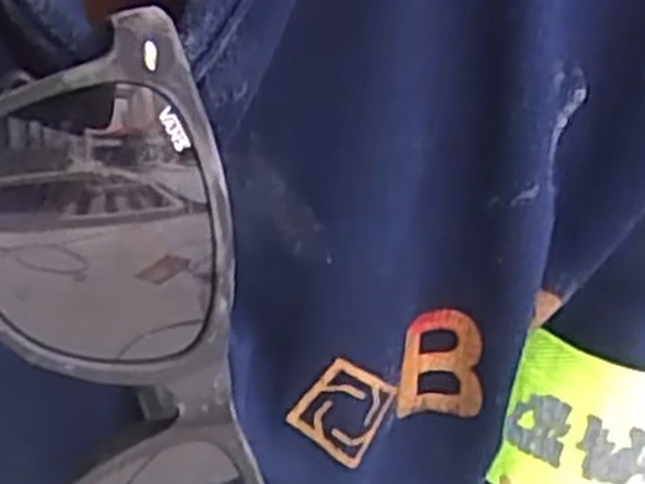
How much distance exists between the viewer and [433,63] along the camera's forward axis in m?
0.190

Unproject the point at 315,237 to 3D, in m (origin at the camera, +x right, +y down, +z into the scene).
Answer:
(-0.002, -0.001, 0.203)

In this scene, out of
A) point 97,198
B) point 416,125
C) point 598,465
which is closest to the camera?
point 416,125

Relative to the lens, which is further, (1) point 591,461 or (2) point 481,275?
(1) point 591,461

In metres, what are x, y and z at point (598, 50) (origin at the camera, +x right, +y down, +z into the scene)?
(0.056, -0.039, 0.205)

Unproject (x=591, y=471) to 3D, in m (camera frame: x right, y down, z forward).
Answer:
(0.069, 0.059, 0.254)

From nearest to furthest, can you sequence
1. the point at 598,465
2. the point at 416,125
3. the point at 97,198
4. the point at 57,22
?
the point at 57,22 < the point at 416,125 < the point at 97,198 < the point at 598,465

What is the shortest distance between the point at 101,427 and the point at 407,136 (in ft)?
0.305

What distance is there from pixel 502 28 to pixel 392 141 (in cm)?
2.9

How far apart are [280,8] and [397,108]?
0.100ft

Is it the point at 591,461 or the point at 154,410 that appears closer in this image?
the point at 154,410

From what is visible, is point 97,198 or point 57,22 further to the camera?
point 97,198

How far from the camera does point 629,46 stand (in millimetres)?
202

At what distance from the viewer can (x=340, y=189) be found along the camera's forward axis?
0.199 meters

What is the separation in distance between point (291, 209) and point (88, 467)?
0.218 feet

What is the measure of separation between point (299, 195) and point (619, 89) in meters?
0.069

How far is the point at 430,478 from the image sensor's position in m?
0.243

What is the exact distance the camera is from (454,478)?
9.66 inches

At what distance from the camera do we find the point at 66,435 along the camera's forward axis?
216 millimetres

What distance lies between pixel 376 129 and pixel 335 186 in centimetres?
1.4

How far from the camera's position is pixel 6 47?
0.168 metres

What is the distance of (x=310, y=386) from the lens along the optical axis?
21.4 cm

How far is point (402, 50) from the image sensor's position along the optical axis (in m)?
0.189
